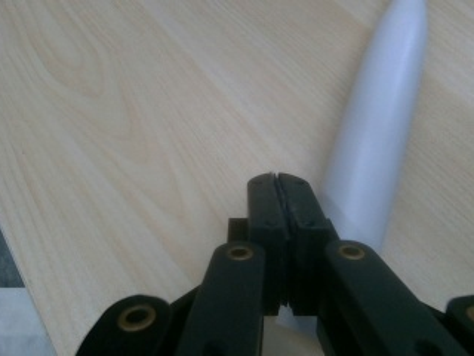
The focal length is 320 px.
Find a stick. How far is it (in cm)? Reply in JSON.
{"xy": [376, 149], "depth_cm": 12.5}
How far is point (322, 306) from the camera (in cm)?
7.3
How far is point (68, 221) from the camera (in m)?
0.133
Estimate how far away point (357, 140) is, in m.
0.128
